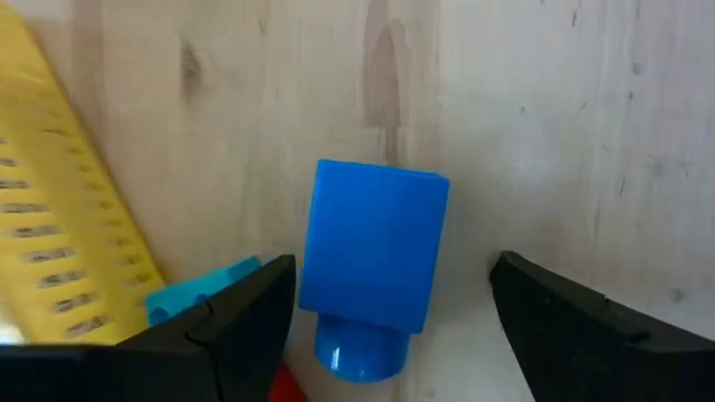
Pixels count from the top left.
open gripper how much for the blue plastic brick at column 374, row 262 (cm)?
around 3.1 cm
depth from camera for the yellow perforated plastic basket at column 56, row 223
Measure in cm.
around 10.2 cm
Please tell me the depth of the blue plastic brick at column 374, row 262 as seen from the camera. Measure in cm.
around 8.6 cm
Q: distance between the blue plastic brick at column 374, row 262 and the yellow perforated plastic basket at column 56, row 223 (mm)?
around 92 mm
